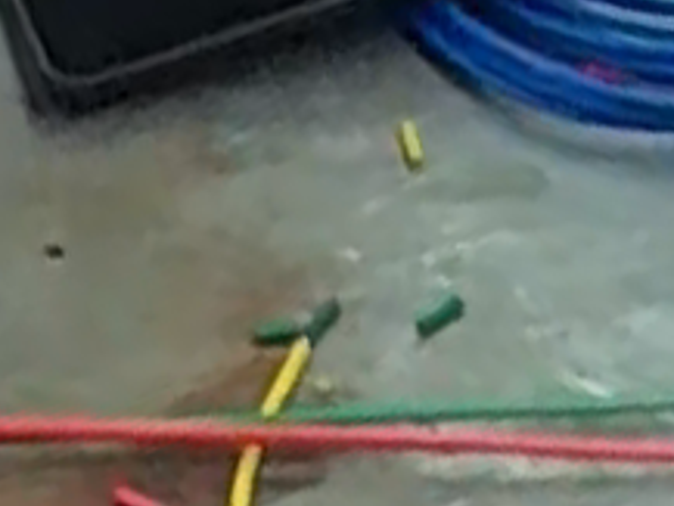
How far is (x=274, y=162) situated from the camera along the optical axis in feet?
1.70

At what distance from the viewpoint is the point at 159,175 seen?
1.667 ft

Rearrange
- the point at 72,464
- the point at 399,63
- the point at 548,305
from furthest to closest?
the point at 399,63 > the point at 548,305 > the point at 72,464

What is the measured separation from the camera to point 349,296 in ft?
1.60

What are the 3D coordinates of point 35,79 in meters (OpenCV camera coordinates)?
(-0.077, -0.044, 0.529)

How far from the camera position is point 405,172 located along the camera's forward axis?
0.52 m

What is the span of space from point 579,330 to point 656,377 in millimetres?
22

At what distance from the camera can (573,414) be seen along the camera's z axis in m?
0.46

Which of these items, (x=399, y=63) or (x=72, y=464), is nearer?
(x=72, y=464)

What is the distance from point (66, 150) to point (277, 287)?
68mm

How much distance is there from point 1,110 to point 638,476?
0.619 ft

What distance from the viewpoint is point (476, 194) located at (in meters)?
0.51

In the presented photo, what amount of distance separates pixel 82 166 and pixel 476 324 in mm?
106

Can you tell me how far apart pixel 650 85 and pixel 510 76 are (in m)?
0.04

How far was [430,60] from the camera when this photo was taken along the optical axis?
0.54m

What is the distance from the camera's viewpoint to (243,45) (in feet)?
1.75

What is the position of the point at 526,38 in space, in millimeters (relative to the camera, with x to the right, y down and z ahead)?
(49, -56, 546)

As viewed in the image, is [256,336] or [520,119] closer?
[256,336]

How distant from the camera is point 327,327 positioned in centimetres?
47.9

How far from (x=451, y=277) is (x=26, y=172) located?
109mm

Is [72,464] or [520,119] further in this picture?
[520,119]

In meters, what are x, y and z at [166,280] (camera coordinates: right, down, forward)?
(-0.039, 0.006, 0.481)

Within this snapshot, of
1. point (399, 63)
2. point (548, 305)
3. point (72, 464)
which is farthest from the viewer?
point (399, 63)
